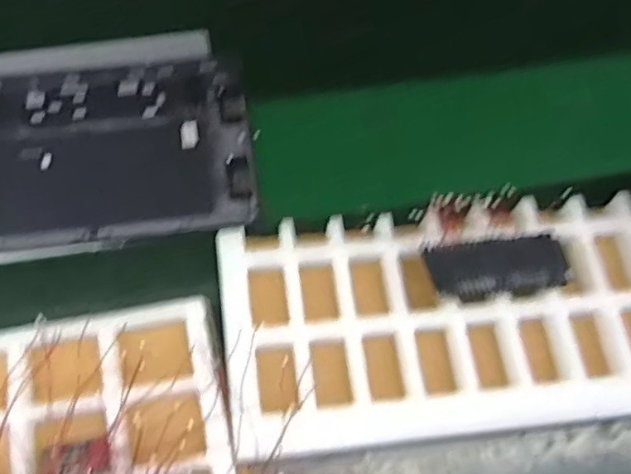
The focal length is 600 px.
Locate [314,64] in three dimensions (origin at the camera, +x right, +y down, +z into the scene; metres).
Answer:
(-0.005, -0.211, 0.743)

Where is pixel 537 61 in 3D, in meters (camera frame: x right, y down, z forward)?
(0.209, -0.167, 0.602)

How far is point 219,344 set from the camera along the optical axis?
38.7 centimetres

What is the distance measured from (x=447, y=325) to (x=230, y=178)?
0.651 feet

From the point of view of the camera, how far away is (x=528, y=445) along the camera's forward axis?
1.314 feet

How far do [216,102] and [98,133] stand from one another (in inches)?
4.00

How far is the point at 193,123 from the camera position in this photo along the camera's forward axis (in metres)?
0.493

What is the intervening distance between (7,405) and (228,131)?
0.265 metres

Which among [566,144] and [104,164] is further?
[566,144]

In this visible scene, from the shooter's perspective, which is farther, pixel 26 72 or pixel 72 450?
pixel 26 72

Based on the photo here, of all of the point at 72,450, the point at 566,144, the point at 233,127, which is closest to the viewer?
the point at 72,450

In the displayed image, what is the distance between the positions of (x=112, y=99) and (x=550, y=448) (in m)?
0.426

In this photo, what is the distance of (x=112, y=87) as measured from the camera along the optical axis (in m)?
0.504

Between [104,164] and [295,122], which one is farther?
[295,122]

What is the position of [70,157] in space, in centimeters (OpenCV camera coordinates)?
(-20.0, -6.5, 47.0)

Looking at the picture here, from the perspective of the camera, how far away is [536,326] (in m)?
0.424

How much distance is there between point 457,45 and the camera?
2.151 feet

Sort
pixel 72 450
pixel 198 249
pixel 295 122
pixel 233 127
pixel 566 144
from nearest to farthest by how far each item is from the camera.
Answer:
pixel 72 450, pixel 198 249, pixel 233 127, pixel 566 144, pixel 295 122

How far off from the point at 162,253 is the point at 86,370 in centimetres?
11.3

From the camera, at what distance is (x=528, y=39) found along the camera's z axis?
0.601m

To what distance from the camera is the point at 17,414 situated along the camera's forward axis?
0.340 meters

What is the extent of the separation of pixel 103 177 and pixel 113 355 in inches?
6.45

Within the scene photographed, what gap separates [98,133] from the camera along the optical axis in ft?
1.584
